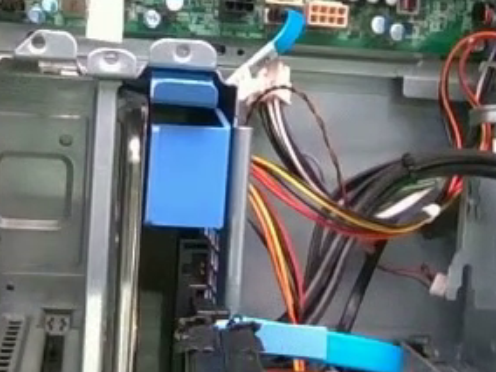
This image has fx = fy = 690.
The blue bracket at <191, 145> sits 0.18 m from the camera.
In real life, the blue bracket at <191, 145> is about 0.04 m long.
The blue bracket at <191, 145> has a width of 0.02 m.
